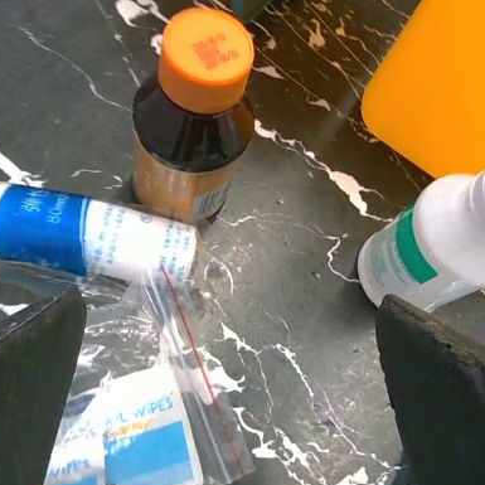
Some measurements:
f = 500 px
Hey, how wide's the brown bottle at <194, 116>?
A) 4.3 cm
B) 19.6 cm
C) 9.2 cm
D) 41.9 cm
A) 4.3 cm
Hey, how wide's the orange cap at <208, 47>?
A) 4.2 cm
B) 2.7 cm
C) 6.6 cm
B) 2.7 cm
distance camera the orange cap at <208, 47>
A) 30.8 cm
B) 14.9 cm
B) 14.9 cm
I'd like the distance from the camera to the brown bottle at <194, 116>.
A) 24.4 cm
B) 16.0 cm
B) 16.0 cm
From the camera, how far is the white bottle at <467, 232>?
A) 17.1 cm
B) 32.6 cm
A) 17.1 cm
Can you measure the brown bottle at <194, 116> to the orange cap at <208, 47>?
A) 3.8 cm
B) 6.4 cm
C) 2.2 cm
C) 2.2 cm
